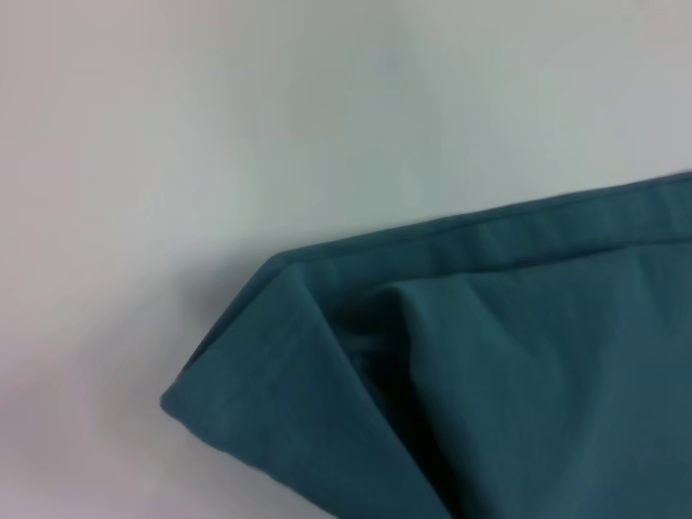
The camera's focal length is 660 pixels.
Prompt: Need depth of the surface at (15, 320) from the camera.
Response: Approximately 21.6 centimetres.

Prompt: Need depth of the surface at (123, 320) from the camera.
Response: Approximately 22.8 centimetres.

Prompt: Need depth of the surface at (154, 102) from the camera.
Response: Approximately 25.6 centimetres.

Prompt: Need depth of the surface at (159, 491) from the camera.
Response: Approximately 21.7 centimetres.

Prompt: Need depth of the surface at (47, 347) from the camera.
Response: Approximately 21.7 centimetres.

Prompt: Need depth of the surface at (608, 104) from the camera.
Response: Approximately 36.8 centimetres.

